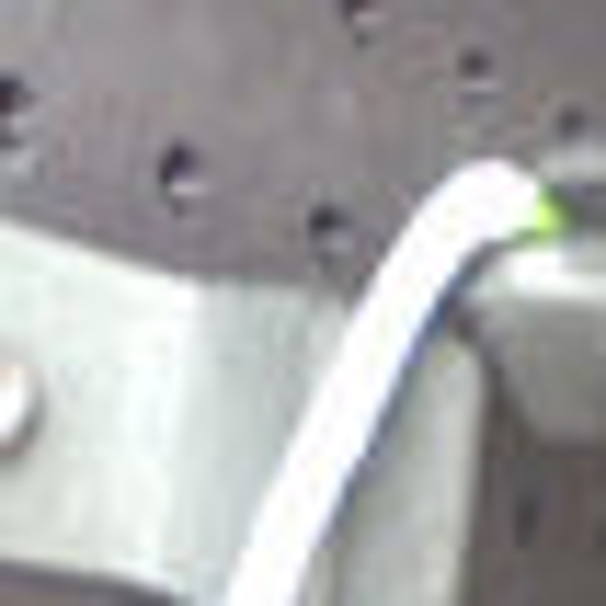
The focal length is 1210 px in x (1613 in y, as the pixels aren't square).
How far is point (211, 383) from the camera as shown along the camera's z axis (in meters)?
0.138

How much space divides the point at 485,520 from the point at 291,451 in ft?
0.218

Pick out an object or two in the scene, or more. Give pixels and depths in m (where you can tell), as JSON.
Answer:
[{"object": "fixture", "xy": [108, 405], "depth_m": 0.138}, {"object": "cable", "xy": [268, 565]}]

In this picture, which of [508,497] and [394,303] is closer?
[394,303]

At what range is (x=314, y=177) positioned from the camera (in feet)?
0.525

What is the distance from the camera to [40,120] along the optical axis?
13.6 centimetres

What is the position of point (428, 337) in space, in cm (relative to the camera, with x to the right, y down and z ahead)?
(1.5, 0.3, 14.3)

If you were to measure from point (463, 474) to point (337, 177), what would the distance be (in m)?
0.039

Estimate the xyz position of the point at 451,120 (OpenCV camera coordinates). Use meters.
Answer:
(0.022, -0.020, 0.175)

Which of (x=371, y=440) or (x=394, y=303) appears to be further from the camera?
(x=371, y=440)

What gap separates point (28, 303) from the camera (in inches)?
5.20

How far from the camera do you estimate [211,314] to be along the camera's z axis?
0.141 metres

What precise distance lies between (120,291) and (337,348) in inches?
1.09

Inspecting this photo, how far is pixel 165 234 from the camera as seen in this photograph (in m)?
0.147

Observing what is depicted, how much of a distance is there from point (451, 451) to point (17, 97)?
0.059m

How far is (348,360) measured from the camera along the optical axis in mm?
121

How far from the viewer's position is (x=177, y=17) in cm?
14.7
